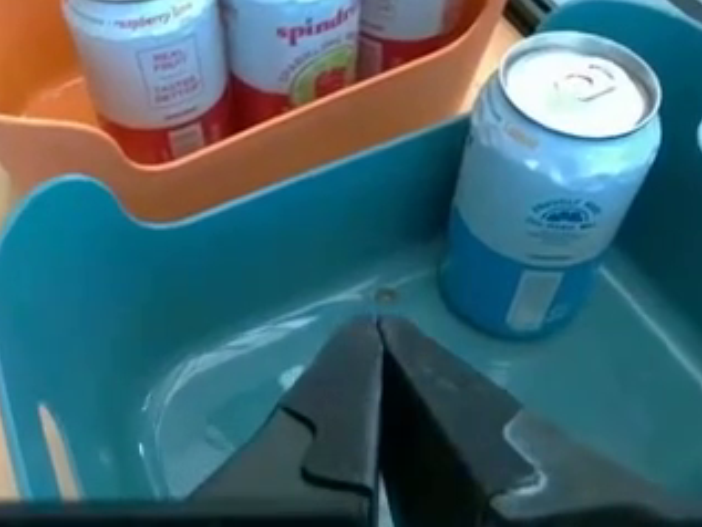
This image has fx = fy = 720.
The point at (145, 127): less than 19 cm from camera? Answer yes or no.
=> No
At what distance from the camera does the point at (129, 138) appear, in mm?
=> It's about 321 mm away.
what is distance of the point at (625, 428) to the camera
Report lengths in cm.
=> I'd estimate 31.0 cm.
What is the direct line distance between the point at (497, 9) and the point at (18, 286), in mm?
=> Around 235 mm, point to point.
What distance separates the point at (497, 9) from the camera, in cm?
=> 32.4 cm or so.
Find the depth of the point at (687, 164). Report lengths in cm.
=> 31.4 cm from the camera.
